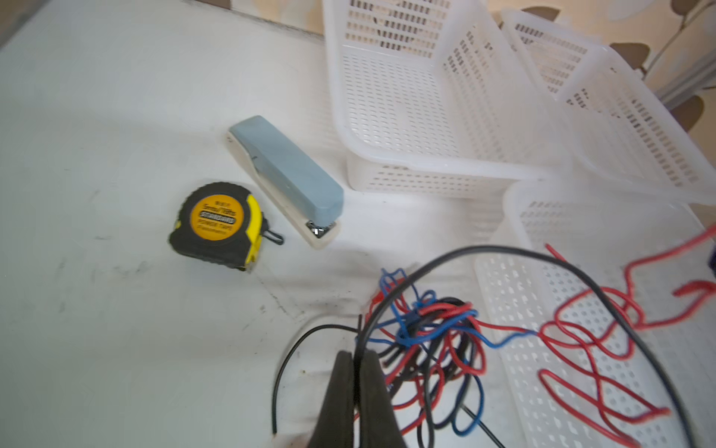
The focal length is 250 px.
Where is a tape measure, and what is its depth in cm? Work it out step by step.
Position in the image: (222, 224)
Opposite edges: (191, 194), (249, 268)
Size in the image = √((249 - 191)² + (268 - 194)²) = 94 px
Physical size ≈ 8.1 cm
Distance from the camera = focal length · physical size / size in the image = 250 · 8.1 / 94 = 21.5 cm
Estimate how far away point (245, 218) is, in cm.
22.4
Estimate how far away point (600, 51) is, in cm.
47.7
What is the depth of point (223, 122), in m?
0.31
